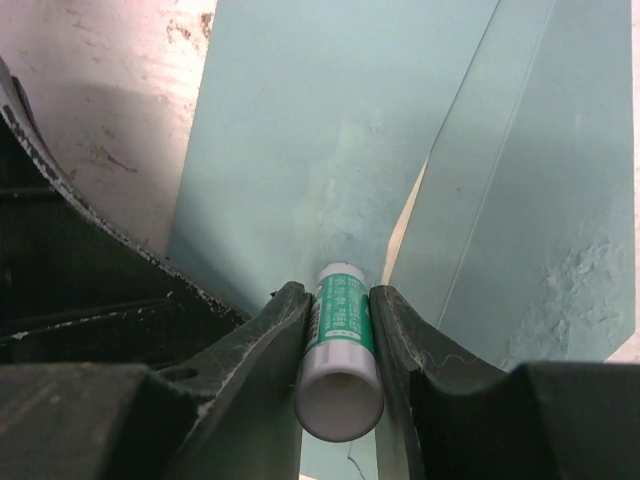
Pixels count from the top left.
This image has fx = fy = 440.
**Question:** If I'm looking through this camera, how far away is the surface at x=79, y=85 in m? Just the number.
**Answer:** 0.167

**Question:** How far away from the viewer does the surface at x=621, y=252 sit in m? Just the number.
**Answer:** 0.154

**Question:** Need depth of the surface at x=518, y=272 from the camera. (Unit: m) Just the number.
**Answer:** 0.160

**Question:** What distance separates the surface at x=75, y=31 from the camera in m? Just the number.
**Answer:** 0.163

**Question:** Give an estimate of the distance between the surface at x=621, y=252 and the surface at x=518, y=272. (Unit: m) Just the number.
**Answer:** 0.038

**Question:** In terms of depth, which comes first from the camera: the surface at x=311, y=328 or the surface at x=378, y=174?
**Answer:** surface at x=311, y=328

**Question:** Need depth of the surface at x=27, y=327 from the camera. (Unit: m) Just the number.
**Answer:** 0.126

